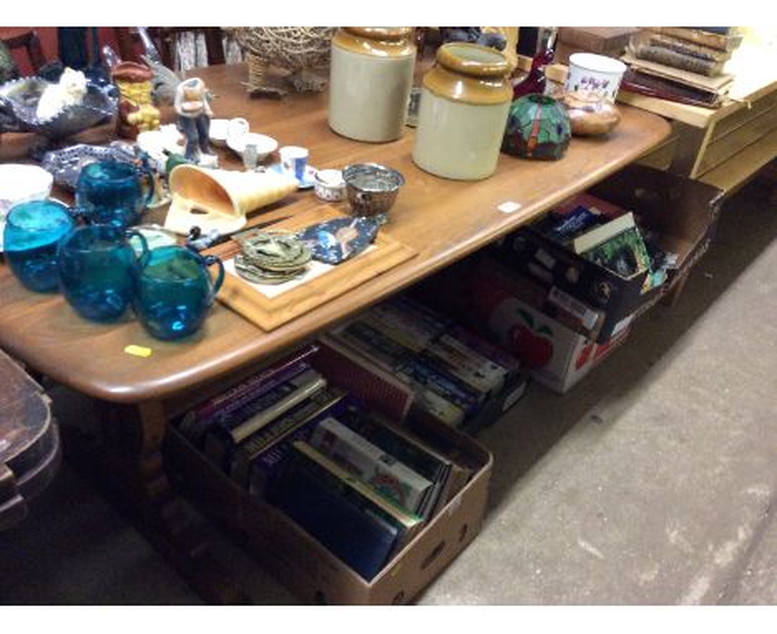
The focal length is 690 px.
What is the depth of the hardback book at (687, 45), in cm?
163.0
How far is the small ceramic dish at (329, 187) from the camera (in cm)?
104.6
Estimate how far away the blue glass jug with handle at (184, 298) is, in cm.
74.2
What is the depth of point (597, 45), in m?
1.648
